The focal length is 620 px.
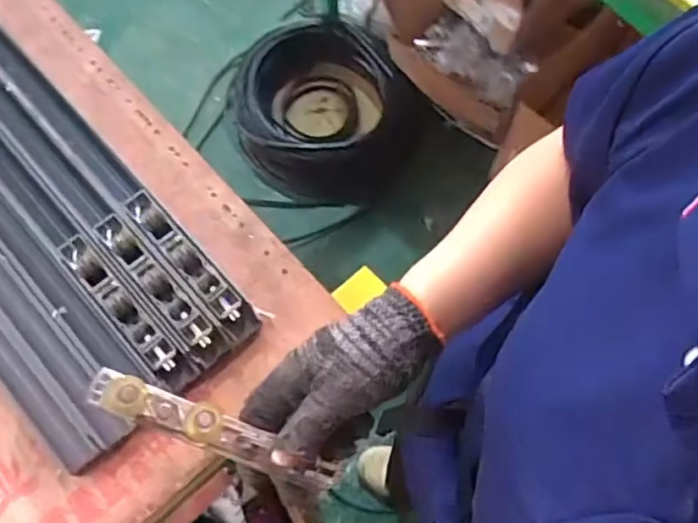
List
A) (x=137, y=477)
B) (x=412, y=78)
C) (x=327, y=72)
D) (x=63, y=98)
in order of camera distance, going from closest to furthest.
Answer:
(x=137, y=477), (x=63, y=98), (x=412, y=78), (x=327, y=72)

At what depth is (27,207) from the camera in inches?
18.62

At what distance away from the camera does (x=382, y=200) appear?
4.813 feet

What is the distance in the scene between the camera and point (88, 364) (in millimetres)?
435

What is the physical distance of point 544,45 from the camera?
145.1cm

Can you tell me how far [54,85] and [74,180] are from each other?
0.102 metres

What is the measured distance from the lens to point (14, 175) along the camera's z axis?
0.481 metres

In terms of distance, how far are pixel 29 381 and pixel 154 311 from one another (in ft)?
0.317

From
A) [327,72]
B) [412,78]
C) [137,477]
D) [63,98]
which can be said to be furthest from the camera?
[327,72]

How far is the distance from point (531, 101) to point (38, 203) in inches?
45.29

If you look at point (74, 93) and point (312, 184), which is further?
point (312, 184)

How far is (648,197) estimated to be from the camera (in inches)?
9.50

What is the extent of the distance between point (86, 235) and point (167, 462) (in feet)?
0.584

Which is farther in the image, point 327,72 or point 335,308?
point 327,72

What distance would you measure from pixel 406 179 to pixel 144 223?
3.524 feet

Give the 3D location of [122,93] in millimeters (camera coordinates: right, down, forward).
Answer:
(-198, -147, 538)

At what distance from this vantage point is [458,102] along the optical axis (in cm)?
144.6

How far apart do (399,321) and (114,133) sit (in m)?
0.304

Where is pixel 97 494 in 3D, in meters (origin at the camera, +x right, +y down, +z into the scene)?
(-0.173, 0.161, 0.426)

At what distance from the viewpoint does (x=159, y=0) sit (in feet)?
5.277

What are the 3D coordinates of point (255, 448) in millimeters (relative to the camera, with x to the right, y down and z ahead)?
(-55, 110, 365)

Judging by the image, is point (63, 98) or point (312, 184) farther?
point (312, 184)

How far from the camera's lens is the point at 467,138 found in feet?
5.024
